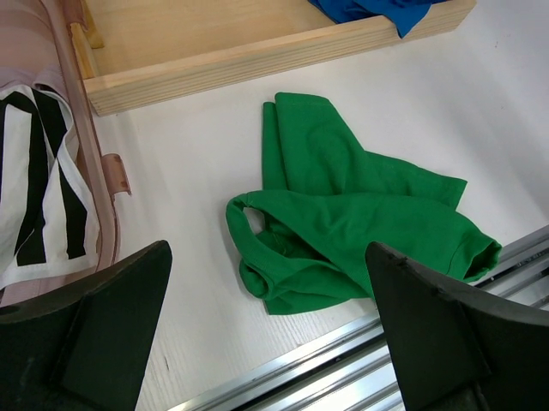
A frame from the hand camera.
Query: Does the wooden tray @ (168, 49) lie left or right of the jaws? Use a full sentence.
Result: To grasp the wooden tray @ (168, 49), the jaws have to slide left.
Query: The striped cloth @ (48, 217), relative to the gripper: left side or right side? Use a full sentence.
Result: To line up with the striped cloth @ (48, 217), the gripper must shift left.
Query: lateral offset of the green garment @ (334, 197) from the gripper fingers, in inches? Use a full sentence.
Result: The lateral offset of the green garment @ (334, 197) from the gripper fingertips is 2.8 inches to the right.
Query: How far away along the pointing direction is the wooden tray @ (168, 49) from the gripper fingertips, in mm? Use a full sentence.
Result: Moving straight along its axis, the tool tip reaches the level of the wooden tray @ (168, 49) after 370 millimetres.
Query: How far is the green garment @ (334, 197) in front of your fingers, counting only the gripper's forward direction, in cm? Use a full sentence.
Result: The axial distance from the jaws to the green garment @ (334, 197) is 18.5 centimetres.
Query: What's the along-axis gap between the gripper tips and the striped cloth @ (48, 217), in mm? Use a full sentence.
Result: Measured along the approach axis, the fingertips are short of the striped cloth @ (48, 217) by 98 millimetres.
